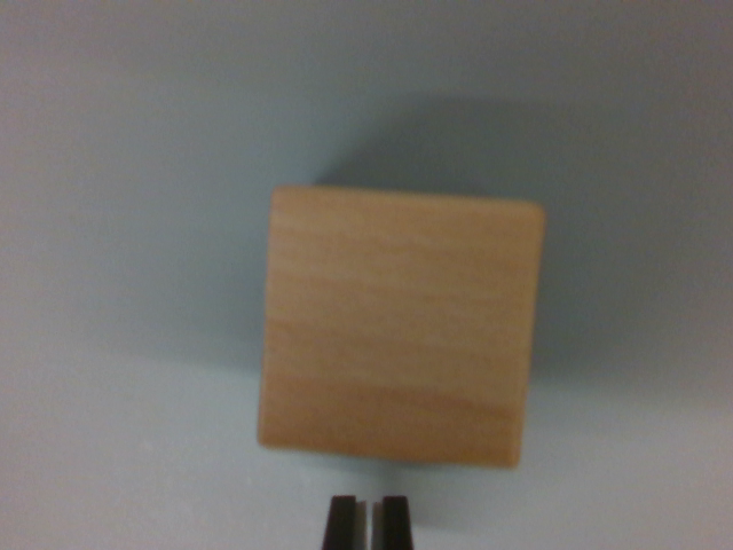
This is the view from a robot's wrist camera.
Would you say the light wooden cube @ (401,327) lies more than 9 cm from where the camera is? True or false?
true
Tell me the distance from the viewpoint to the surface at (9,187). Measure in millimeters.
About 155 mm.
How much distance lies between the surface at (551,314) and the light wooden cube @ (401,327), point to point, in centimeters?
About 5.3 cm apart.
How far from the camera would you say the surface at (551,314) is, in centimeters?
Maybe 15.4 cm.
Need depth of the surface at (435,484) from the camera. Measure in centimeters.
Close to 16.0 cm.
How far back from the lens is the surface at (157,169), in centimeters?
15.3 cm from the camera.
